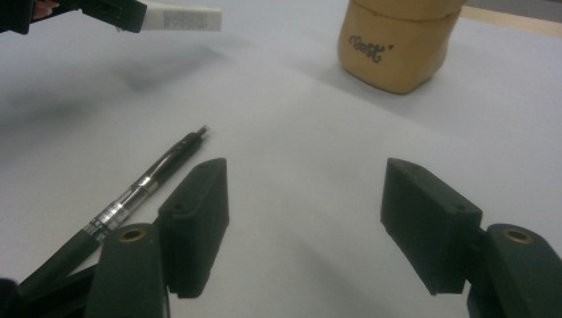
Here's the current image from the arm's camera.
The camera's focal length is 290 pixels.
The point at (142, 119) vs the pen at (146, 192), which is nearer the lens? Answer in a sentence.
In the comparison between the point at (142, 119) and the pen at (146, 192), the closer to the camera is the pen at (146, 192).
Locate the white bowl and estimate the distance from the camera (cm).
I'd need a view that shows the white bowl, and this one doesn't.
